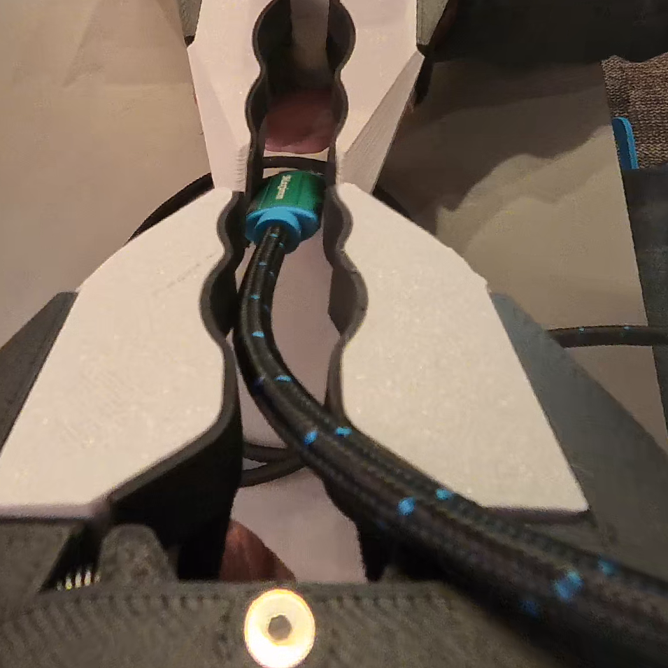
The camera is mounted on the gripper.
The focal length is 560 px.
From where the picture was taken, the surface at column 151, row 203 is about 12.9in away.
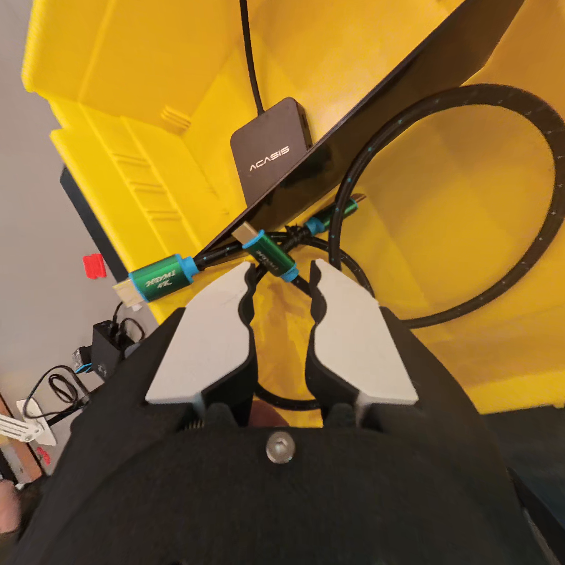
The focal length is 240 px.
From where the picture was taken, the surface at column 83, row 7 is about 4.9in away.
